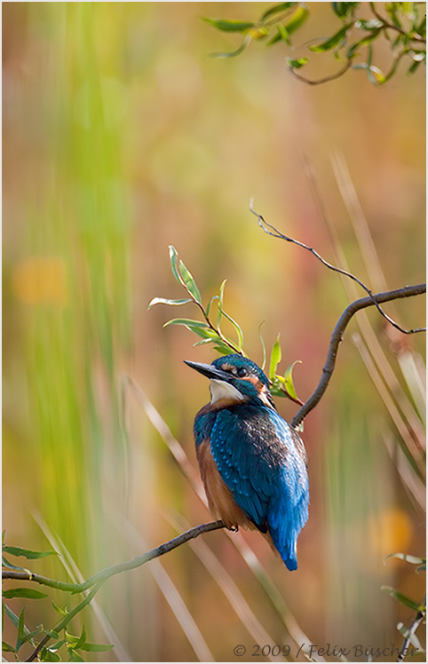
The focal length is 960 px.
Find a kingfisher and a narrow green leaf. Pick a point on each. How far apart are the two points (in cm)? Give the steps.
Kingfisher: at (250, 456), depth ≈ 56.3 cm
Narrow green leaf: at (227, 316), depth ≈ 52.1 cm
Offset in the image plane ≈ 8.3 cm
Depth offset = 56.3 − 52.1 = 4.2 cm
Straight-line distance = √(offset in the image plane² + depth offset²) = √(8.3² + 4.2²) = 9.3 cm
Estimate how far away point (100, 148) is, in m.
0.580
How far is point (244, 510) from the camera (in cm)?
57.0
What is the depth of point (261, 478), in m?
0.560
